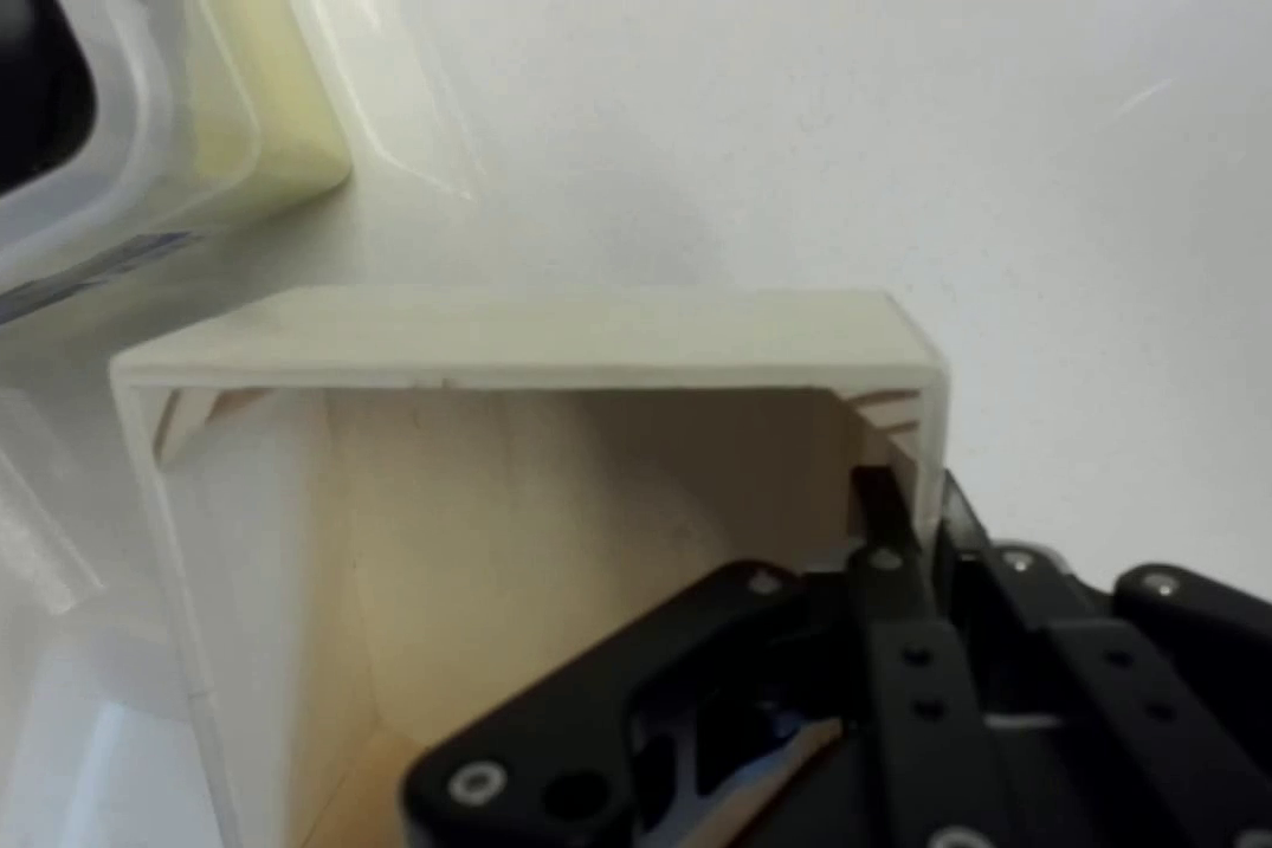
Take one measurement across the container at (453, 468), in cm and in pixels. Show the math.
True size ≈ 13.9 cm
Edge pixels: (172, 611), (943, 427)
Size in the image = sqrt((943 - 172)^2 + (611 - 427)^2) = 793 px
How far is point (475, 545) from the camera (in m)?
0.218
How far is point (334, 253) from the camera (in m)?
0.230
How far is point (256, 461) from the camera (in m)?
0.174
